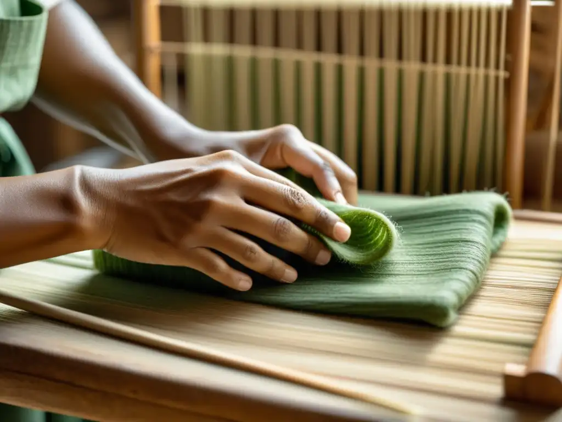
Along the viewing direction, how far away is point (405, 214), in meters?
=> Roughly 0.848 meters from the viewpoint.
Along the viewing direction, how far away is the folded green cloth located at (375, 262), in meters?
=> Roughly 0.763 meters from the viewpoint.
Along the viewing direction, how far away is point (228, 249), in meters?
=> Roughly 0.739 meters from the viewpoint.
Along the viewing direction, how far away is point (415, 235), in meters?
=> Roughly 0.815 meters from the viewpoint.
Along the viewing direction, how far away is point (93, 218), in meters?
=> Roughly 0.732 meters from the viewpoint.
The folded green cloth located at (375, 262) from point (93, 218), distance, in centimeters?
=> ~20.2 centimeters
